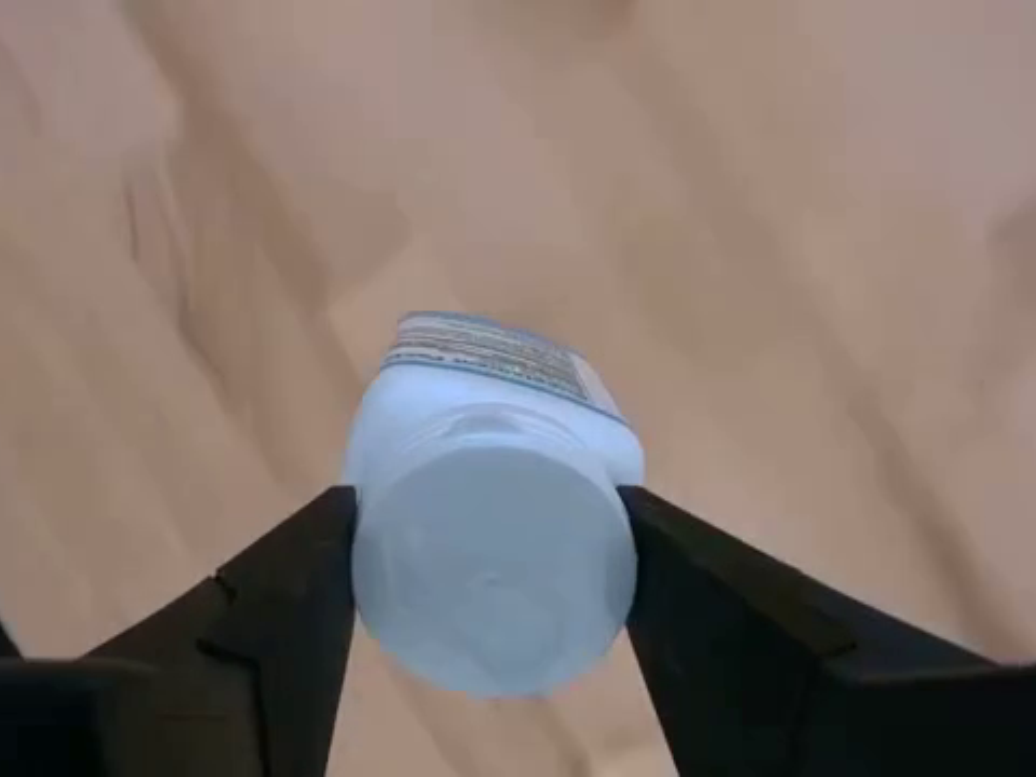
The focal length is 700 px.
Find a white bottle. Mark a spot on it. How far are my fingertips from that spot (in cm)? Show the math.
Where the fingertips would meet: at (492, 510), depth: about 10.9 cm
White bottle: at (497, 452), depth: about 9.0 cm
Forward = object depth - fingertip depth = 9.0 - 10.9 = -1.9 cm
Right of the fingertips: about -0.1 cm
Down from the fingertips: about -1.1 cm
Distance = sqrt(forward^2 + right^2 + down^2) = sqrt((-1.9)^2 + (-0.1)^2 + (-1.1)^2) = 2.2 cm
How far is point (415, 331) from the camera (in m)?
0.129
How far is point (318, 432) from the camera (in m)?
0.250
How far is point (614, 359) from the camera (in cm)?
22.2
